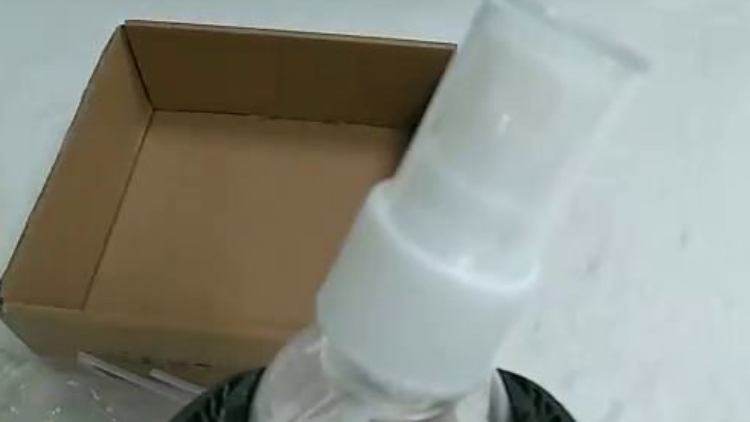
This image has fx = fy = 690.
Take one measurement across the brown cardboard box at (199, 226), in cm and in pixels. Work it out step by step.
Real span ≈ 16.2 cm
Edge pixels: (139, 363), (286, 32)
Span in the image = √((286 - 139)² + (363 - 32)²) = 362 px
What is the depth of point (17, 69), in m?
0.384
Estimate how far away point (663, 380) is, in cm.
28.7
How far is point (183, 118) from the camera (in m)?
0.358
